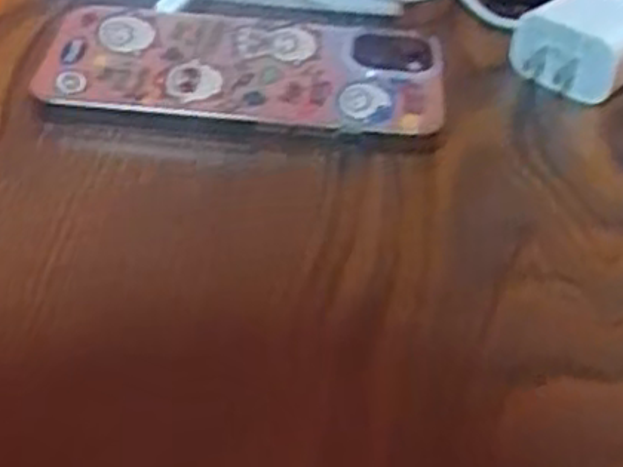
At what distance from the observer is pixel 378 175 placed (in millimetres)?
327

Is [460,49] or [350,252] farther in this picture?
[460,49]

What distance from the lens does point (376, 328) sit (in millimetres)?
278

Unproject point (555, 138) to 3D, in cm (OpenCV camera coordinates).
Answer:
(8.4, -3.3, 35.4)

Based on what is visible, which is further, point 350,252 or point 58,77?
point 58,77

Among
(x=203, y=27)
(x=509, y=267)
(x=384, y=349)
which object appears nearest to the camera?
(x=384, y=349)

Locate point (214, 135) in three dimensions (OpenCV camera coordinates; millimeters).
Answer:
(-32, -33, 335)

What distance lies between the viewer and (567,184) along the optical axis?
33.4cm

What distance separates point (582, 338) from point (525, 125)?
10.3 cm

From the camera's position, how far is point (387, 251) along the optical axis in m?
0.30

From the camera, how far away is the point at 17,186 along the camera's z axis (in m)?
0.32

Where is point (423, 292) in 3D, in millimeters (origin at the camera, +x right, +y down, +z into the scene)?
(32, 17, 290)

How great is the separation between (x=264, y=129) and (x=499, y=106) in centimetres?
8.9

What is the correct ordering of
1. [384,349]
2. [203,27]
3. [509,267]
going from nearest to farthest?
[384,349], [509,267], [203,27]

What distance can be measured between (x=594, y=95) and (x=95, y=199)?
0.594 feet

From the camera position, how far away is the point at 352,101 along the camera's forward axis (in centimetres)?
34.0

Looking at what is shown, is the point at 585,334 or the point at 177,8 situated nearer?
the point at 585,334

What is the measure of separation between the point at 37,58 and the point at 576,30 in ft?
0.62

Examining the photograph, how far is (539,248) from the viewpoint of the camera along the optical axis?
30.7cm

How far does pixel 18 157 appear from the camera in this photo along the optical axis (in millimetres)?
331

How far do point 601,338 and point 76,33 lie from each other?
209mm

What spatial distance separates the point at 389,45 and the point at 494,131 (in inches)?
1.99

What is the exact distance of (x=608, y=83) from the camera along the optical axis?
1.191ft
